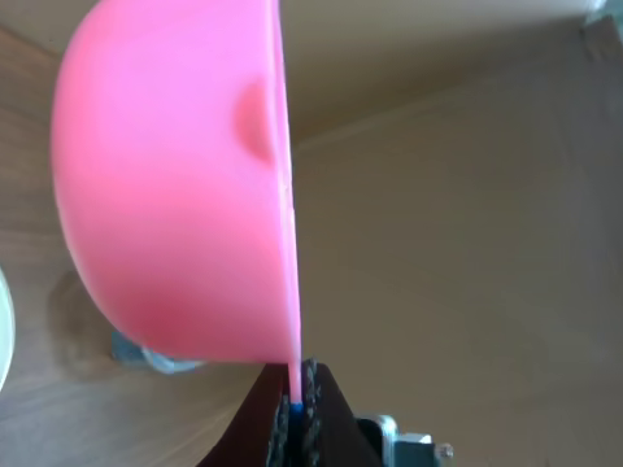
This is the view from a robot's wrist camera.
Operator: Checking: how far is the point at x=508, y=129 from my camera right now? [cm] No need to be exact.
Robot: 80 centimetres.
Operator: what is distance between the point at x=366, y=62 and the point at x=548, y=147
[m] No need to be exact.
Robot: 0.37 metres.
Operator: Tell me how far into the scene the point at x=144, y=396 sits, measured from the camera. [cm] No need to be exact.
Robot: 50 centimetres.
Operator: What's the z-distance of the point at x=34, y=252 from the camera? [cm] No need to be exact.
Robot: 41 centimetres.
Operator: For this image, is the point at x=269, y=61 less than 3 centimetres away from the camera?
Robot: No.
